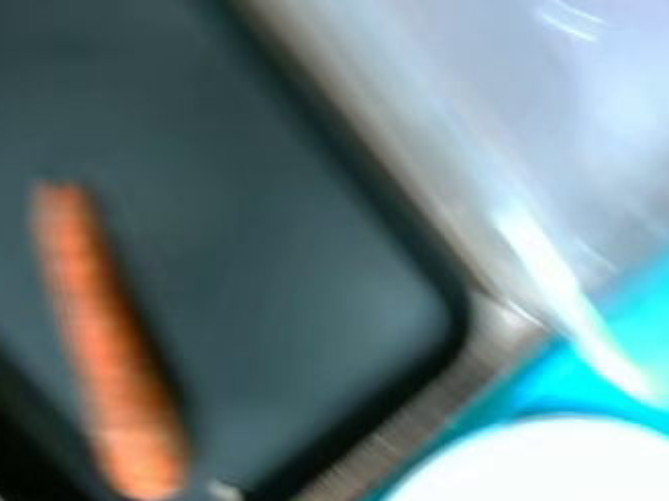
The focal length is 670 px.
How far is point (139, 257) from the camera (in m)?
0.267
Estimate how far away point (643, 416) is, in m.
0.284
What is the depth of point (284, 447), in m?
0.282
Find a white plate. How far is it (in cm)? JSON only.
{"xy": [584, 485], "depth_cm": 28.2}
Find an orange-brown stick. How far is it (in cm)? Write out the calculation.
Position in the image: (135, 426)
Edges: (69, 184), (153, 499)
Size in pixels = √((153 − 69)² + (499 − 184)²) = 326 px
True size ≈ 13.2 cm
Distance from the camera = focal length × true size ÷ size in pixels = 670 × 13.2 ÷ 326 = 27.1 cm
